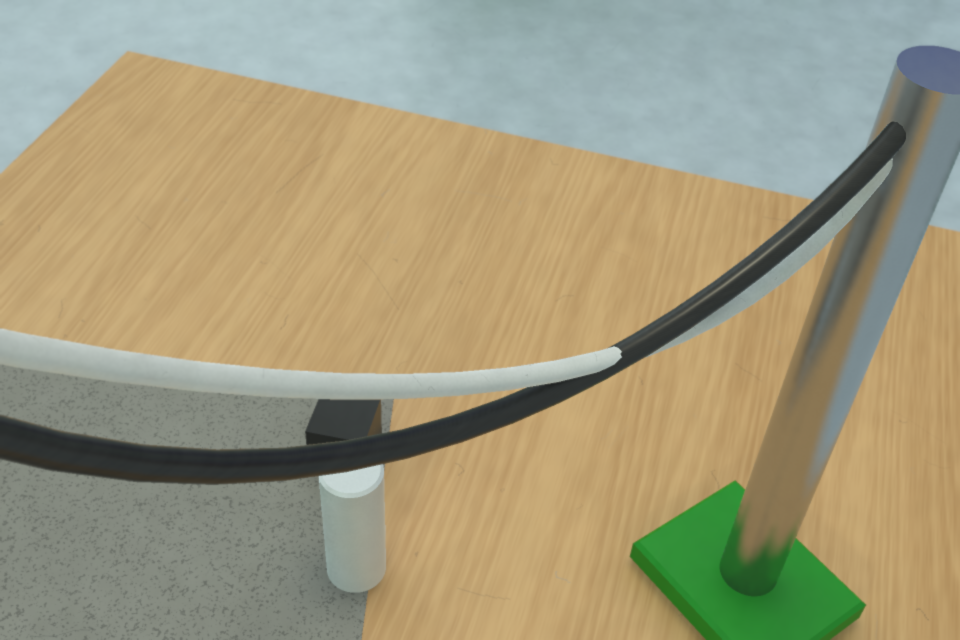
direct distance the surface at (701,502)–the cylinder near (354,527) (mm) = 169
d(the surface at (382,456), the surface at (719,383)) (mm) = 373
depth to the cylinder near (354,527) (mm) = 465
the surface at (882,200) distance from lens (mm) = 341
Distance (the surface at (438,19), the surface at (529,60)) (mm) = 216
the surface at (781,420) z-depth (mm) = 422
